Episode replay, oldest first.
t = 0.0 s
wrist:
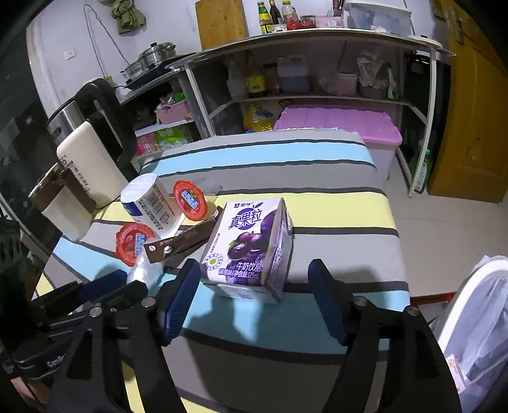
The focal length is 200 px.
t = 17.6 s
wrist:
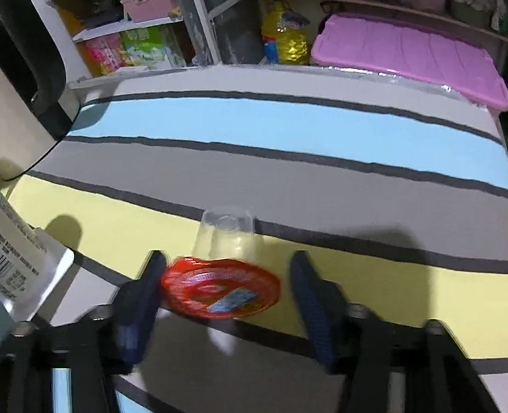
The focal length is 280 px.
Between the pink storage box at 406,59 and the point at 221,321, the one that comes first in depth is the point at 221,321.
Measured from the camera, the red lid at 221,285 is 10.2 cm away.
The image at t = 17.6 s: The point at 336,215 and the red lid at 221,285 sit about 7.2 cm from each other.
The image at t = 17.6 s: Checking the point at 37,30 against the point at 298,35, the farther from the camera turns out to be the point at 298,35.
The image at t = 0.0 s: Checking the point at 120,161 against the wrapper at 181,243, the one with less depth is the wrapper at 181,243.
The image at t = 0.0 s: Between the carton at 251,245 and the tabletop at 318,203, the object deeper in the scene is the tabletop.
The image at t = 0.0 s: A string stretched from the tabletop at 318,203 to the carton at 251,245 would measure 9.1 cm.
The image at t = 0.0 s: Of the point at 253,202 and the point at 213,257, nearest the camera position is the point at 213,257.
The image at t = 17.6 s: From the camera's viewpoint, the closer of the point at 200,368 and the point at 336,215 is the point at 200,368.
